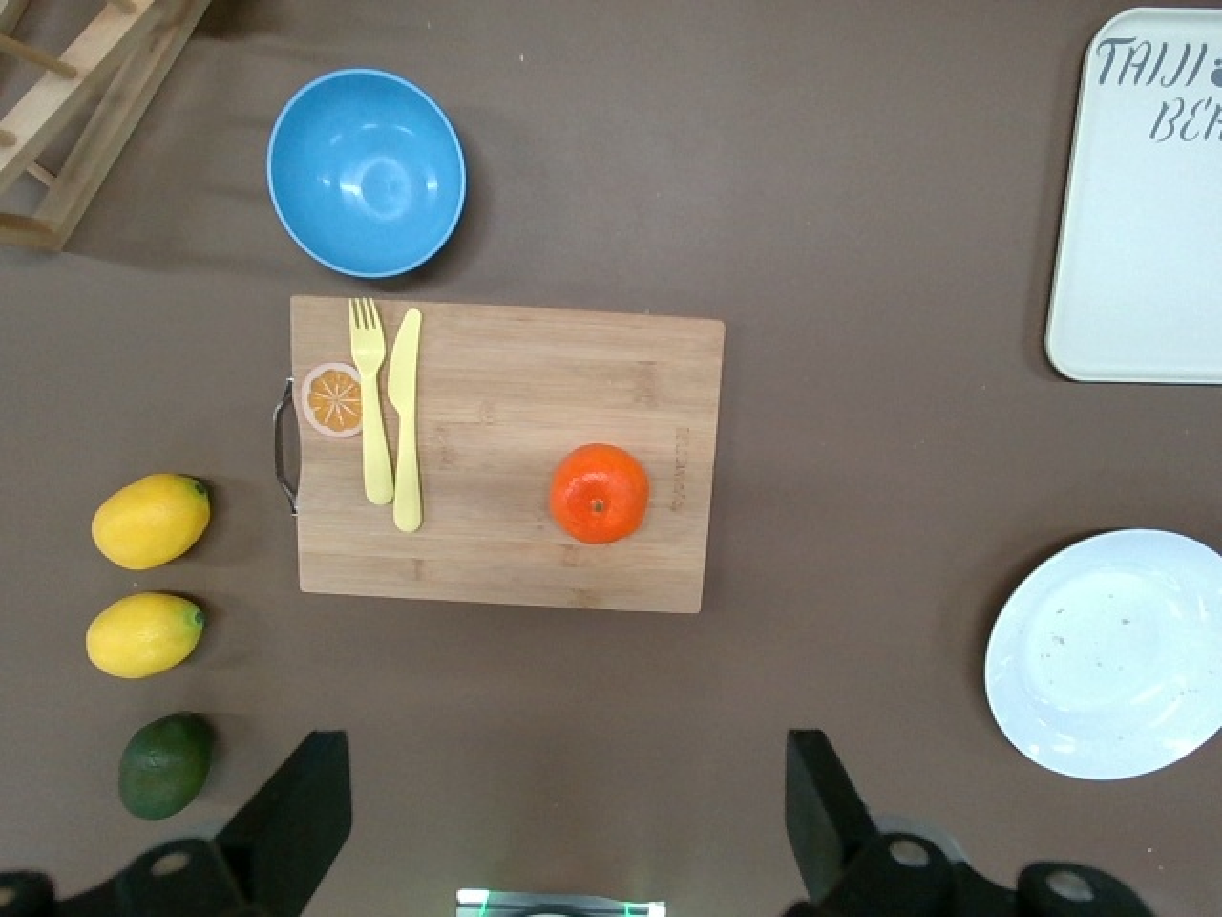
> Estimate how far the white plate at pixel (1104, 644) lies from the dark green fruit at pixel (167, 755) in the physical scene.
778 mm.
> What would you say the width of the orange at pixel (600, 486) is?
71 mm.
